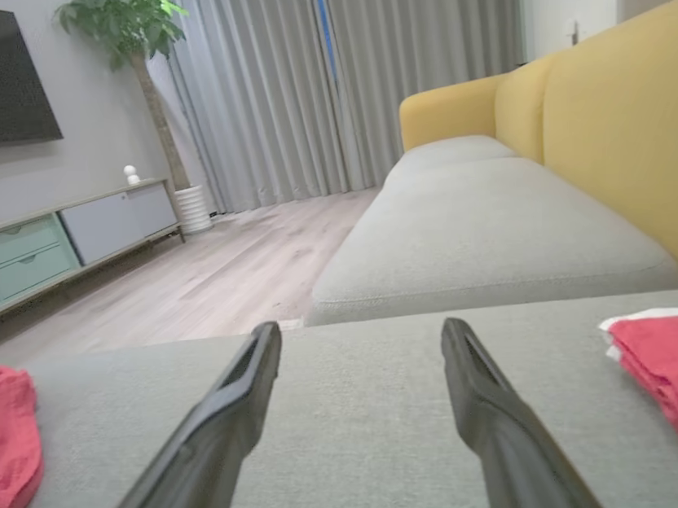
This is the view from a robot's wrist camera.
point [86, 456] range from camera (metres) = 0.30
viewer distance to point [557, 268] (metres) = 0.54
depth diff point [435, 128] - point [55, 254] (metres) = 0.54
point [513, 159] z distance from camera (metres) = 1.37
camera-to-point [648, 135] distance (metres) = 0.64
camera-to-point [486, 18] distance (metres) = 3.14
Distance (point [557, 268], point [55, 254]) (metres) = 2.36
